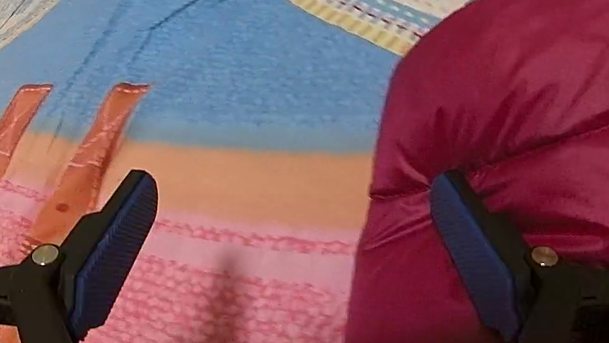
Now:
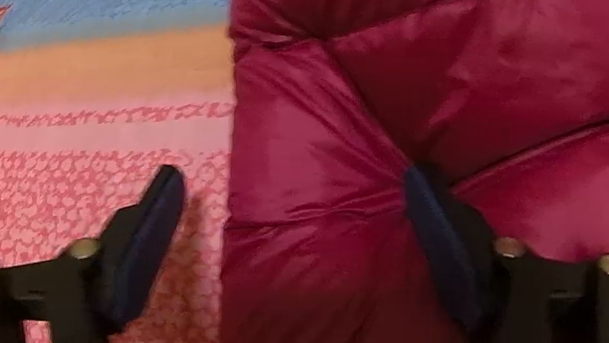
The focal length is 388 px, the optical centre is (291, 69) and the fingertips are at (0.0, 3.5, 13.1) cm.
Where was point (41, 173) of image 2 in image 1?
[181, 284]
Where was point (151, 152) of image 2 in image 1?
[294, 284]
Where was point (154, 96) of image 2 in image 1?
[300, 226]
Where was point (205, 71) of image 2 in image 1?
[354, 206]
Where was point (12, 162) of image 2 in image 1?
[149, 265]
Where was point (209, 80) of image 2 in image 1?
[357, 218]
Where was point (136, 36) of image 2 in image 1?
[283, 154]
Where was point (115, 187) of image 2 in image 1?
[255, 312]
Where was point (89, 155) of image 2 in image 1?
[231, 276]
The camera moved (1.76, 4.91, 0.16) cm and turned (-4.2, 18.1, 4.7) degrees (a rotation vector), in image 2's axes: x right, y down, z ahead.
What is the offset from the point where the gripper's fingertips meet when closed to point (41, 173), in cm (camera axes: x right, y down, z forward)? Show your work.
In image 1: (181, 284)
Lens distortion: too large to triangulate
Estimated depth ~ 13.6 cm
Right of the camera ~ -10.6 cm
Down from the camera ~ 4.4 cm
From the fingertips = (right, down, depth) - fingertips = (-10.6, 4.4, 13.6) - (0.0, 3.5, 13.1) = (-10.6, 0.9, 0.5) cm
Between the fingers? no
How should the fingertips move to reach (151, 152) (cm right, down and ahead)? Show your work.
In image 1: (294, 284)
Lens distortion: too large to triangulate
Estimated depth ~ 14.6 cm
Right of the camera ~ -5.6 cm
Down from the camera ~ 3.3 cm
From the fingertips = (right, down, depth) - fingertips = (-5.6, 3.3, 14.6) - (0.0, 3.5, 13.1) = (-5.6, -0.2, 1.5) cm
Between the fingers? no
